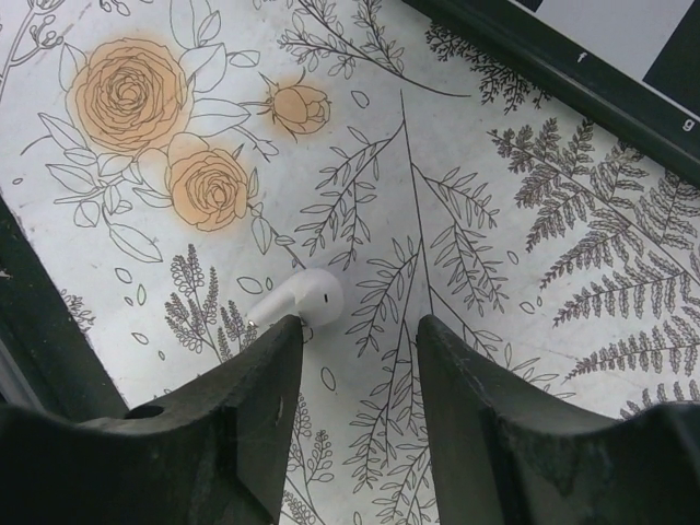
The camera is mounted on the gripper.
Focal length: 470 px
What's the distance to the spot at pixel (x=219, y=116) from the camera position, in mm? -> 157mm.
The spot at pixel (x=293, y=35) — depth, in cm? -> 15.6cm.
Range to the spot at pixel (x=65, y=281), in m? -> 0.158m.
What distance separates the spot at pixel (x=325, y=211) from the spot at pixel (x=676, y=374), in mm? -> 125mm.
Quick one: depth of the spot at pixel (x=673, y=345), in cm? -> 14.9cm.
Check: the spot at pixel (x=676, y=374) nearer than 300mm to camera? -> Yes.
